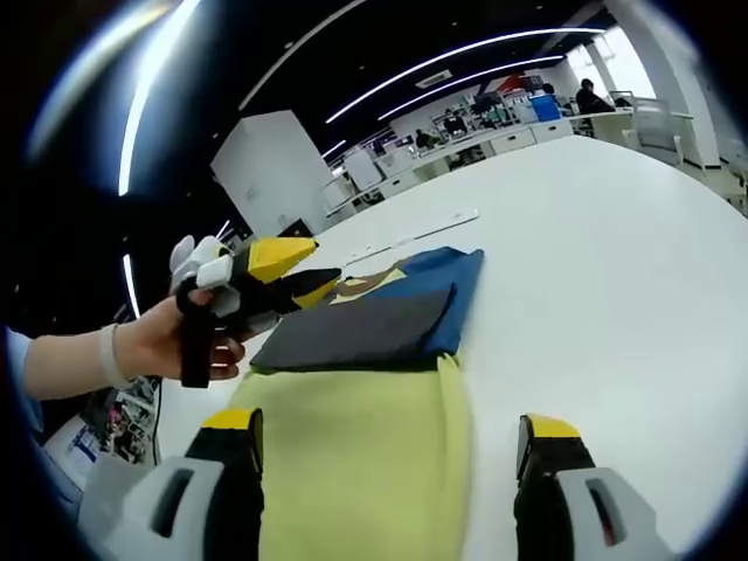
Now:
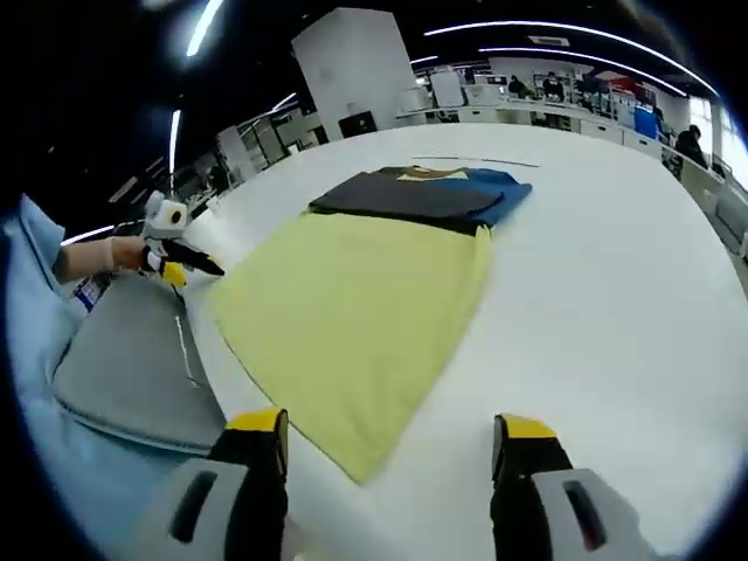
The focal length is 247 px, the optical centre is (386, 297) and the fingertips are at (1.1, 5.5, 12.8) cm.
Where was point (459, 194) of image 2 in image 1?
[403, 307]
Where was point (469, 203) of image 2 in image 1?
[418, 321]
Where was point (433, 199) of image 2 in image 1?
[375, 327]
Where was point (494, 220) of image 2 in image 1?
[455, 340]
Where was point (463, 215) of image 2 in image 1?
[416, 345]
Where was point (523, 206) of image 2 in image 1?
[481, 289]
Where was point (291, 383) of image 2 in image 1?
out of view
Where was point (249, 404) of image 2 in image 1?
out of view
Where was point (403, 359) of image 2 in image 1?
out of view
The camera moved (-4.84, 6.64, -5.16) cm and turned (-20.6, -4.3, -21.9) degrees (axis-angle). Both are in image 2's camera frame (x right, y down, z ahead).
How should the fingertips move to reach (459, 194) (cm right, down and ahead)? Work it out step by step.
In image 1: (403, 307)
Lens distortion: too large to triangulate
Estimated depth ≈ 29.4 cm
Right of the camera ≈ 9.6 cm
Down from the camera ≈ -13.5 cm
Offset = (right, down, depth) − fingertips = (9.6, -13.5, 29.4) − (1.1, 5.5, 12.8) = (8.5, -19.0, 16.6) cm
Would the fingertips close on that exact spot? no
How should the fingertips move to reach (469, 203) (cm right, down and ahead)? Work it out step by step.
In image 1: (418, 321)
Lens distortion: too large to triangulate
Estimated depth ≈ 26.7 cm
Right of the camera ≈ 9.8 cm
Down from the camera ≈ -11.1 cm
Offset = (right, down, depth) − fingertips = (9.8, -11.1, 26.7) − (1.1, 5.5, 12.8) = (8.7, -16.6, 13.9) cm
Would the fingertips close on that exact spot? no
